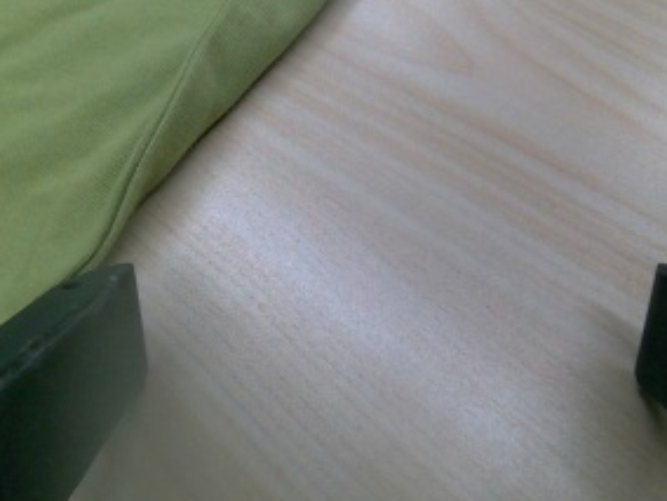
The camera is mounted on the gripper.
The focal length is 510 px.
[request] How far back from the lens is pixel <275, 316>? Round it. Say it as you would aloud.
[reply] four inches
[request] I want the one farther from the camera, pixel <306, 130> or pixel <649, 417>.
[reply] pixel <306, 130>
[request] Say the depth of pixel <576, 285>. Round it. Say it as you would aloud.
[reply] four inches
[request] What's the camera's distance to pixel <135, 445>? Round it. Say it as you would aloud.
[reply] four inches
